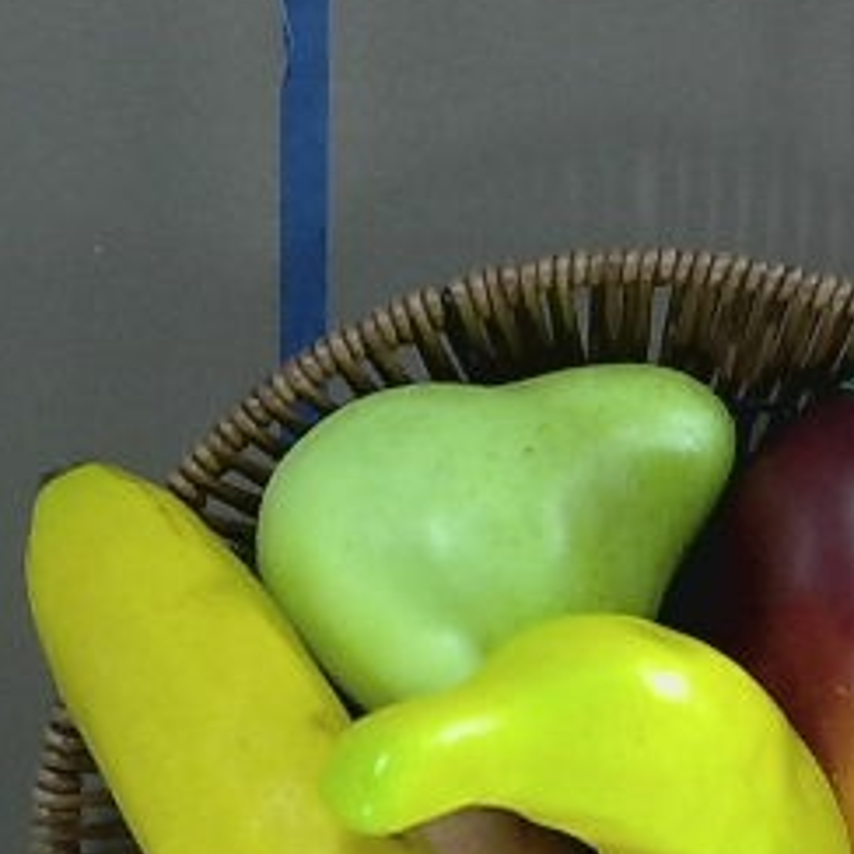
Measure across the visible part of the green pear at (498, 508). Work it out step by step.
Actual span ≈ 8.2 cm
Edge pixels: (272, 588), (734, 426)
Span in the image = sqrt((734 - 272)^2 + (588 - 426)^2) = 490 px
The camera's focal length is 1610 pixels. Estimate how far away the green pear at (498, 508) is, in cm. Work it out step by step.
Depth = focal length * actual span / span in the image = 1610 * 8.2 / 490 = 26.9 cm
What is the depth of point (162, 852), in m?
0.232
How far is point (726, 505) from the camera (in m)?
0.271
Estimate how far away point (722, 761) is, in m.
0.223
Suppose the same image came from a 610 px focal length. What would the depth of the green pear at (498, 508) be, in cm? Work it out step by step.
Depth = focal length * actual span / span in the image = 610 * 8.2 / 490 = 10.2 cm
